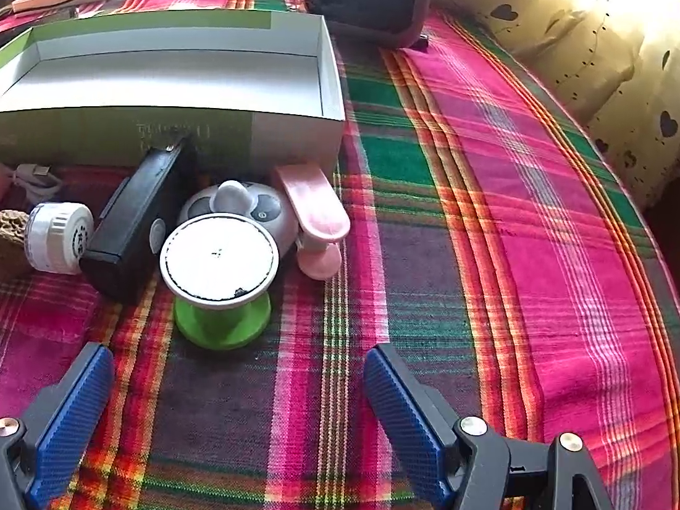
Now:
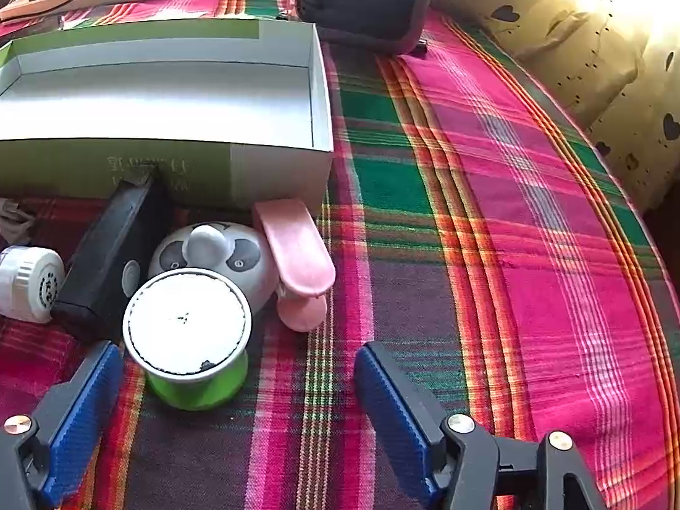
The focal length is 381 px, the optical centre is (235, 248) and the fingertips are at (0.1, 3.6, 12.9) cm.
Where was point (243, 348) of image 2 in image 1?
[270, 281]
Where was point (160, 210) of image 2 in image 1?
[185, 175]
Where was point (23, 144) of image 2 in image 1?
[55, 112]
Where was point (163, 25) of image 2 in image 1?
[179, 14]
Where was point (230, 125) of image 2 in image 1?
[246, 103]
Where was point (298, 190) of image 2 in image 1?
[313, 155]
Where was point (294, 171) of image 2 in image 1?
[310, 138]
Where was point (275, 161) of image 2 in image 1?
[292, 128]
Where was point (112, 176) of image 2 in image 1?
[140, 143]
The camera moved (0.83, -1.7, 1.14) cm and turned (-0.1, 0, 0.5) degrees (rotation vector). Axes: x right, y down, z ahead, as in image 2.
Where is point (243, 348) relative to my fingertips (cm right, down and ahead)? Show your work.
In image 1: (270, 281)
Lens distortion: small
Corrected for the turn = (270, 281) rotated by (0.1, 0, -0.5) degrees = (270, 280)
Disparity in y = 280 - 348 = -68 px
Pixels from centre = 280 - 248 = 32 px
Depth = (focal length * move down - pixels from centre * move ahead) / disparity = (381 * (-1.7) - 32 * 1.14) / (-68) = (-647.7 - 36.48) / (-68) = -684.18 / (-68) = 10.1 cm
Right of the camera = (x - centre x) * depth / focal length = (243 - 235) * 10.1 / 381 = 0.2 cm
Down from the camera = (y - centre y) * depth / focal length = (348 - 248) * 10.1 / 381 = 2.7 cm
Offset = (right, down, depth) - fingertips = (0.2, 2.7, 10.1) - (0.1, 3.6, 12.9) = (0.1, -0.9, -2.8) cm
Is that point where the fingertips would close? maybe
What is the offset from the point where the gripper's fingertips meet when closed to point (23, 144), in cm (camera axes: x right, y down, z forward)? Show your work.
In image 1: (55, 112)
Lens distortion: too large to triangulate
Estimated depth ~ 14.1 cm
Right of the camera ~ -9.1 cm
Down from the camera ~ -4.5 cm
Offset = (right, down, depth) - fingertips = (-9.1, -4.5, 14.1) - (0.1, 3.6, 12.9) = (-9.2, -8.1, 1.2) cm
Is that point where the fingertips would close? no
